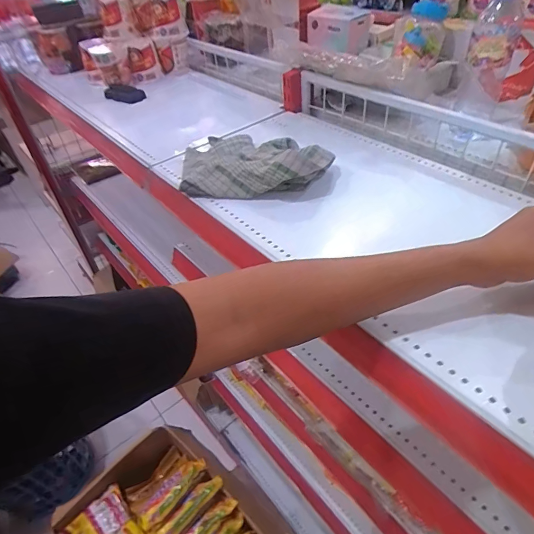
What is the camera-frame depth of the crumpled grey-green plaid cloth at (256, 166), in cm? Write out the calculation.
Edge pixels: (183, 161), (334, 161)
True span across the line of sight: about 25.2 cm
Apparent span = 334 - 183 = 151 px
Focal length: about 380 px
Distance = focal length * true span / apparent span = 380 * 25.2 / 151 = 63.4 cm
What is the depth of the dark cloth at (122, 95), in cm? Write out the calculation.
Edge pixels: (104, 89), (146, 98)
True span across the line of sight: about 10.4 cm
Apparent span = sqrt((146 - 104)^2 + (98 - 89)^2) = 43 px
Distance = focal length * true span / apparent span = 380 * 10.4 / 43 = 91.9 cm
